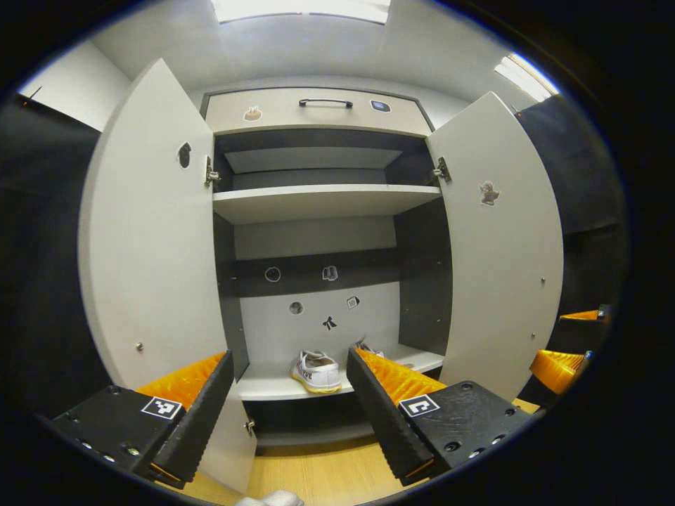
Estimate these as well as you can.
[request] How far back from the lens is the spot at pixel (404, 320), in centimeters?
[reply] 65
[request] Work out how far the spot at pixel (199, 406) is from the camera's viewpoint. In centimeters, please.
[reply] 6
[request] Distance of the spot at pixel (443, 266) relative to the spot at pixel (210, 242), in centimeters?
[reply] 47
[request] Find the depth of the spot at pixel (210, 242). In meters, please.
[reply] 0.31
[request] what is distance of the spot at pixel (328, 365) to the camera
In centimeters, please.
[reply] 36
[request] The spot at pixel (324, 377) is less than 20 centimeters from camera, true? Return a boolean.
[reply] False
